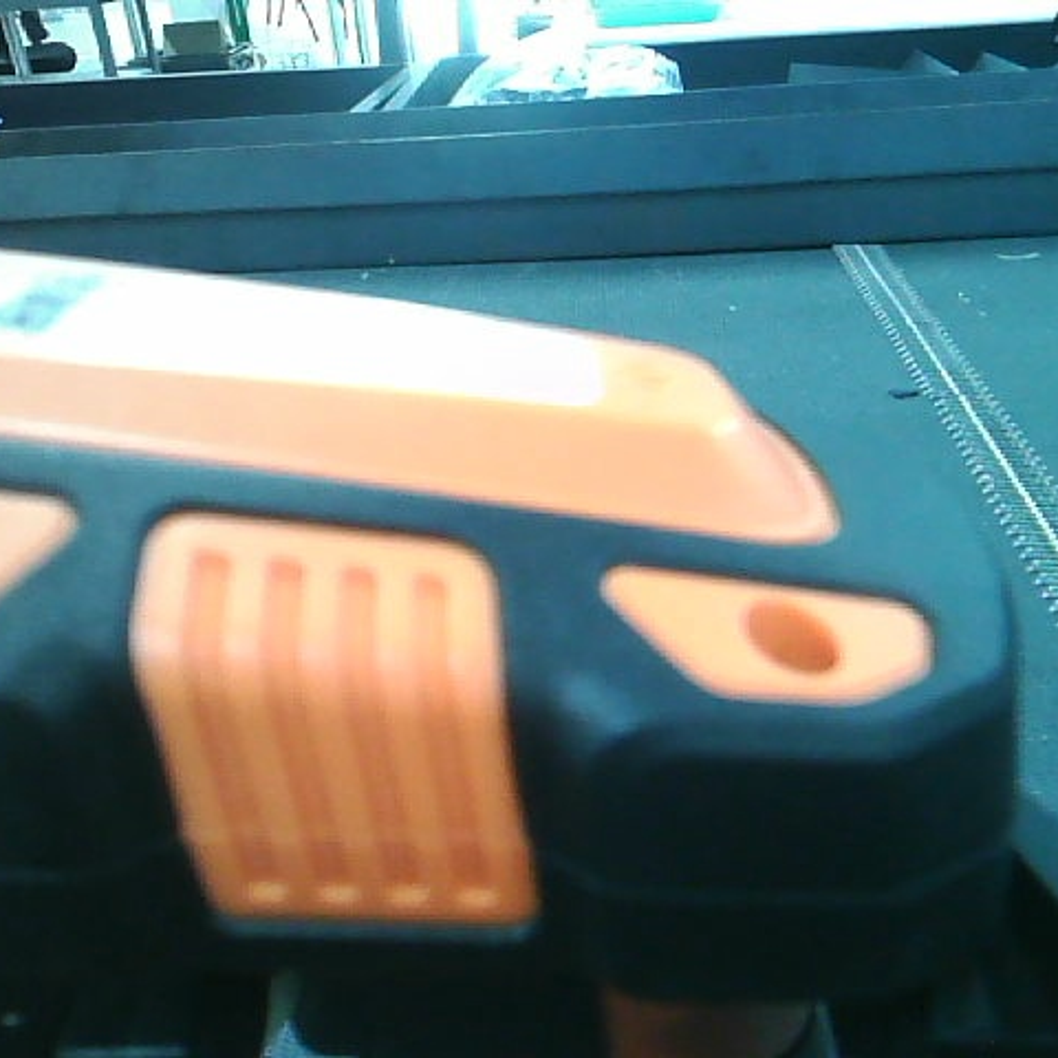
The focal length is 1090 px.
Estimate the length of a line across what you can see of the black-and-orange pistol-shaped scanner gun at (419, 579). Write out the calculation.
Physical size ≈ 5.1 cm
Opposite edges: (408, 957), (427, 309)
Size in the image = √((427 − 408)² + (957 − 309)²) = 648 px
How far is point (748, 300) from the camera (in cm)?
61.7
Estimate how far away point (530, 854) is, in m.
0.066
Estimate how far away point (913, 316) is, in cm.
58.3
